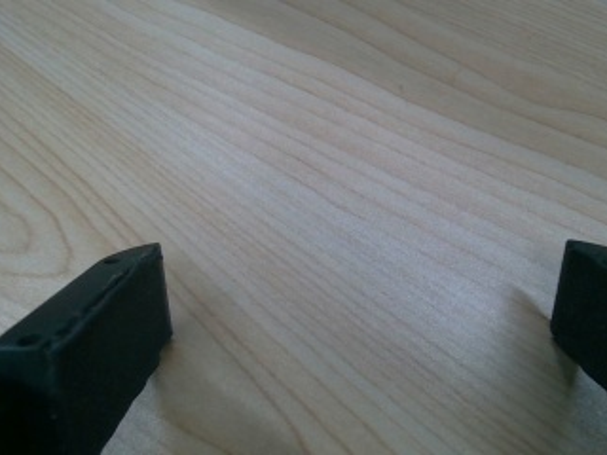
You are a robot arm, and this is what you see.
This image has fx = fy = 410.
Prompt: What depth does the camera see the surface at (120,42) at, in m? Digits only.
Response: 0.146

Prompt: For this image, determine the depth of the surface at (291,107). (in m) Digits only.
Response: 0.129

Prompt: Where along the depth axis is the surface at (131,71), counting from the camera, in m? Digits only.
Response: 0.139

